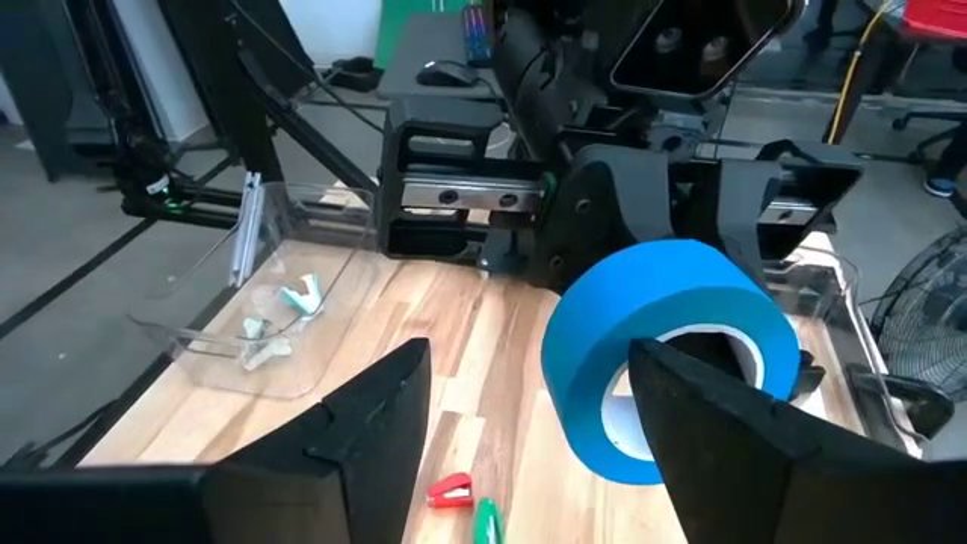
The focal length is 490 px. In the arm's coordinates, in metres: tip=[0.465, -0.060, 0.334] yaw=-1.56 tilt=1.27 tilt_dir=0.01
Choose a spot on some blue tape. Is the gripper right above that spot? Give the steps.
Blue tape: at (664, 316)
Spot straight below the gripper: (536, 389)
Offset right in the picture ≈ 0.027 m
Offset up in the picture ≈ 0.005 m
Picture right, in the arm's axes = (cos(yaw), sin(yaw)) = (cos(-1.56), sin(-1.56)) = (0.011, -1.000)
Picture up, in the arm's axes = (-sin(yaw), cos(yaw)) = (1.000, 0.011)
Move = offset right * picture right + offset up * picture up = 0.027 * (0.011, -1.000) + 0.005 * (1.000, 0.011) = (0.005, -0.027) m
Goal = tip + move = (0.465, -0.060) + (0.005, -0.027) = (0.470, -0.087) m
Length of the move = sqrt(0.005^2 + (-0.027)^2) = 0.027 m
Lined up (within 0.02 m)? 0.027 >= 0.02, so no
